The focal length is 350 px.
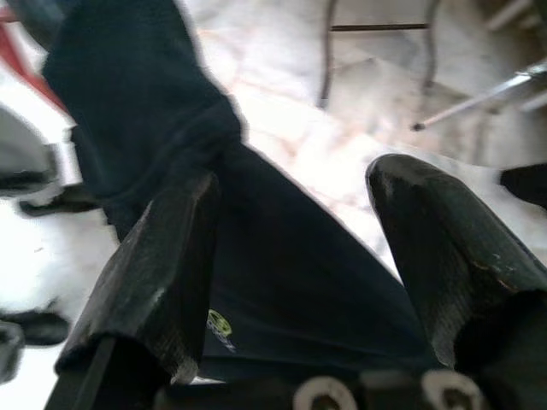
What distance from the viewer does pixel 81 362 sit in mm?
61

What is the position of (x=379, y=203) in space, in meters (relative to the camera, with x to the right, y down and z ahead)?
(0.030, 0.001, 0.097)

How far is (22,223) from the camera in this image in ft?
2.50

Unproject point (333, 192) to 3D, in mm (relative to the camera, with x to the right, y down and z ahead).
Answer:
(174, -20, 988)

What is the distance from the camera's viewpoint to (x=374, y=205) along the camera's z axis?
0.10 meters

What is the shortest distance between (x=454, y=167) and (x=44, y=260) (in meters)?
1.18

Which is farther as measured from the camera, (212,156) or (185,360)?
(212,156)

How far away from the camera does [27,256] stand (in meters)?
0.75

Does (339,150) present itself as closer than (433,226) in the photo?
No

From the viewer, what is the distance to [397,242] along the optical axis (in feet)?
0.28

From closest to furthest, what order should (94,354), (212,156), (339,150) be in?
(94,354) → (212,156) → (339,150)

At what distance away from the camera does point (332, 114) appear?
1.05 meters

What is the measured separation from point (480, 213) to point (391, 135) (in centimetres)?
110.0

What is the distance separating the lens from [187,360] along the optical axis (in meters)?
0.06

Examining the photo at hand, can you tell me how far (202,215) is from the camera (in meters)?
0.07

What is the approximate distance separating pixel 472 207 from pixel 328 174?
944 mm

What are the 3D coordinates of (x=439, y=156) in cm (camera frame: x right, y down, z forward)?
(54.5, -14.0, 111.9)

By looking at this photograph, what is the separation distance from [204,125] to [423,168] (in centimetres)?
6.8

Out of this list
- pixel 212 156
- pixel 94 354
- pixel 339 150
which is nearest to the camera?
pixel 94 354

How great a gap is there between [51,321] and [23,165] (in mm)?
436

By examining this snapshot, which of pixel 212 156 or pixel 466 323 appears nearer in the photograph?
pixel 466 323

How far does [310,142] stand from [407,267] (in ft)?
3.11

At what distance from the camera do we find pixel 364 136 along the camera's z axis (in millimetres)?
1059
